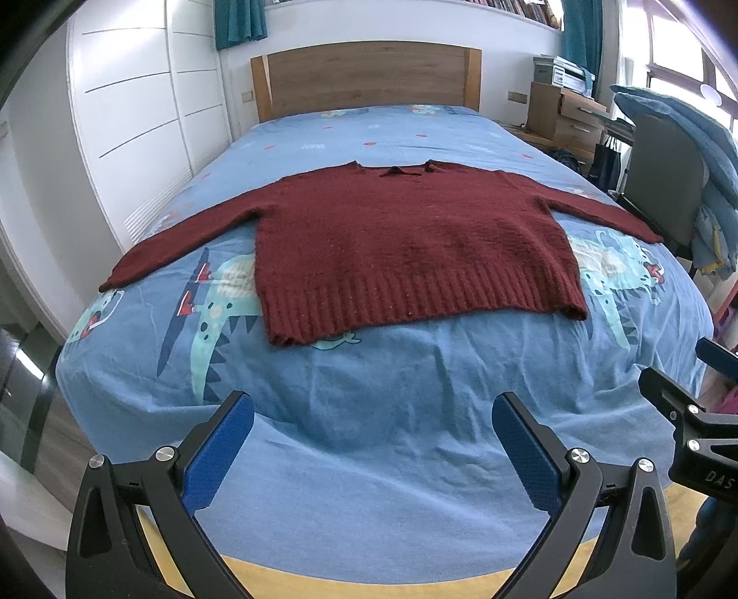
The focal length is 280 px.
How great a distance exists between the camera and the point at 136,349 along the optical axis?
0.30 metres

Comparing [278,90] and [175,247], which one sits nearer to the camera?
[175,247]

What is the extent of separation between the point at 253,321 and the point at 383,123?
1190mm

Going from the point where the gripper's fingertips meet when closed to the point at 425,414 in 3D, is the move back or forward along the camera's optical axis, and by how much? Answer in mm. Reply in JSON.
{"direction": "forward", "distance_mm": 136}

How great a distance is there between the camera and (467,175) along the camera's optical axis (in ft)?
1.84

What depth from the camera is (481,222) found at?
0.41m

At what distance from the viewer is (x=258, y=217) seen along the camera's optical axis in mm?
477

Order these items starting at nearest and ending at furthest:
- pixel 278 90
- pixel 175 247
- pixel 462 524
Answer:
pixel 462 524 → pixel 175 247 → pixel 278 90

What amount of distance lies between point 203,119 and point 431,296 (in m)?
1.90

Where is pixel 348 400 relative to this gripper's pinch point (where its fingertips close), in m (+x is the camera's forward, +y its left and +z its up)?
(0.143, 0.022, -0.056)

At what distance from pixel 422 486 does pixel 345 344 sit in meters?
0.17

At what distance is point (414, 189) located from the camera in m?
0.51

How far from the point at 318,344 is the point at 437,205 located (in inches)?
12.62

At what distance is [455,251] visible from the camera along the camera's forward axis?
0.38 meters

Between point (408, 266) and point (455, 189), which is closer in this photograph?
point (408, 266)

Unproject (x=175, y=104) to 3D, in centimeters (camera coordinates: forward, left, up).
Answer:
(92.0, 103.1, 108.4)

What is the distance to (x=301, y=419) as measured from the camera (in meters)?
0.27

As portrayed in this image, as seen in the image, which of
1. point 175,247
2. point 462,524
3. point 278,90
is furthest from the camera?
point 278,90

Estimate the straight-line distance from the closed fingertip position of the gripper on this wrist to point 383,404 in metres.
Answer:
0.15

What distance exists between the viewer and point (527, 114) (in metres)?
1.68

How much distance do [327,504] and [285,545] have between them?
0.188 ft

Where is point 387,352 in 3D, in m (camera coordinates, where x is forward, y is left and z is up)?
(0.294, -0.017, -0.045)

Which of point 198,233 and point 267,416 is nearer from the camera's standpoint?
point 267,416

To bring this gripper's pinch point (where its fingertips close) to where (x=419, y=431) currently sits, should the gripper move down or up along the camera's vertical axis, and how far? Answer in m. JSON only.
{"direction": "down", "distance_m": 0.086}

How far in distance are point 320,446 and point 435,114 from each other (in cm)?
176.4

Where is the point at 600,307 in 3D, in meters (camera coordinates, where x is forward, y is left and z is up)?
(0.306, -0.328, 0.003)

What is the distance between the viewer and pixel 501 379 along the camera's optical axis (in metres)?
0.28
